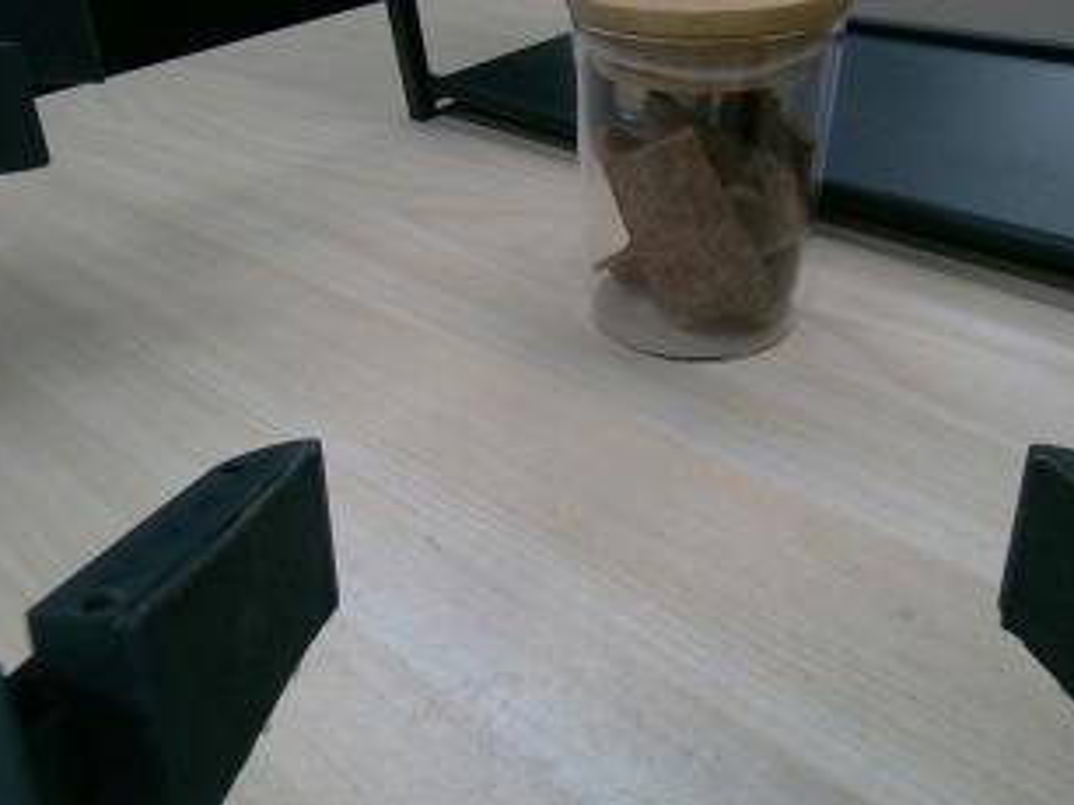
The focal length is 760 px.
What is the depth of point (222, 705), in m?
0.068
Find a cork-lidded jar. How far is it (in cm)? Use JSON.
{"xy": [704, 71], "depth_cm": 16.2}
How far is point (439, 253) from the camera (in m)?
0.261
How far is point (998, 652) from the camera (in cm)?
13.9
